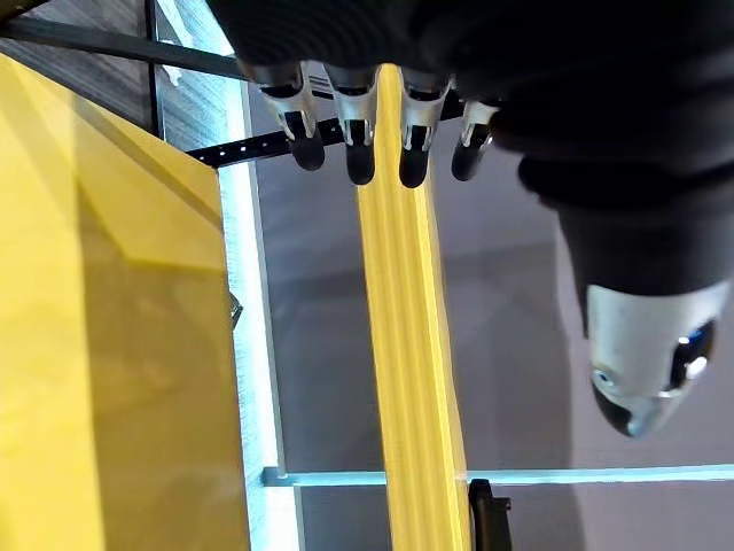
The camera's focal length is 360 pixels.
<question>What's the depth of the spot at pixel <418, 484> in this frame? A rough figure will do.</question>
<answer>Roughly 0.27 metres.</answer>
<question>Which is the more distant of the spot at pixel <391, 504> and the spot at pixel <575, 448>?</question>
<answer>The spot at pixel <575, 448>.</answer>
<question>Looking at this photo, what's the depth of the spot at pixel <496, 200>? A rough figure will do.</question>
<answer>Roughly 0.86 metres.</answer>
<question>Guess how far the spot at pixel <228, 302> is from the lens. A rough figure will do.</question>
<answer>Roughly 0.73 metres.</answer>
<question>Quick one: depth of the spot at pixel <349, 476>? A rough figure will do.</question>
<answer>Roughly 0.92 metres.</answer>
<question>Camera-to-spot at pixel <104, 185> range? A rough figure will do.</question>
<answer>Roughly 0.48 metres.</answer>
